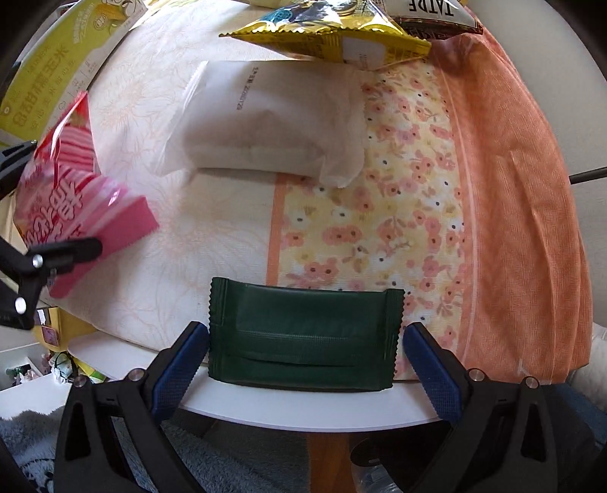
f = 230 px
Estimate how far the green packet at pixel (303, 337) lies from point (305, 350) in the physical scene. Measure in cm. Digits only. 0.6
Estimate how far point (202, 341) lies from point (419, 104) in the physical scene. Measure in cm. Digits only. 18.2
Estimate how far point (299, 209) lies from point (181, 343) in the physical scene. Measure in cm. Digits only. 8.1
Estimate how far point (481, 178) lies from point (291, 251) in the physical scene. Measure in cm. Digits only. 12.1
Give the depth of point (419, 104) relative to the camera. Measure in cm. Digits only. 11.3
the depth at the green packet at pixel (303, 337)? Measure in cm. Digits only. 9.8
Guess how far point (481, 178) is from the lens. Measure in cm. Digits only. 10.4
